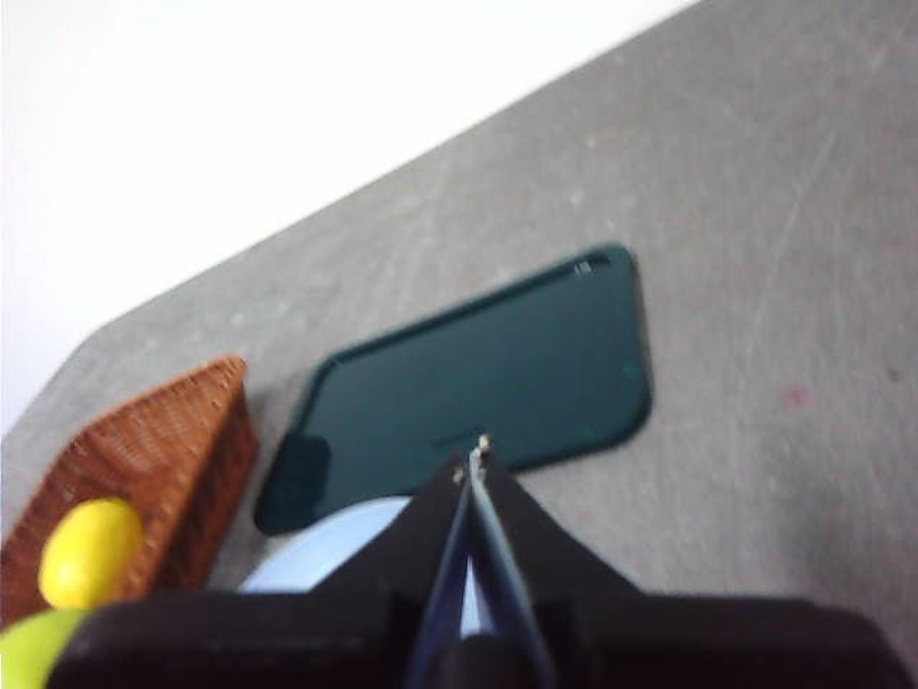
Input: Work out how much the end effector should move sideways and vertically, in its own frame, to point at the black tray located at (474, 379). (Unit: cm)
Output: right 0.2, then down 9.3
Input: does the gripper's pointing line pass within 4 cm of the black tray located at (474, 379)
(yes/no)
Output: No.
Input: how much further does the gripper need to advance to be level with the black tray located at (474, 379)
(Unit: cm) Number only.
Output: 25.7
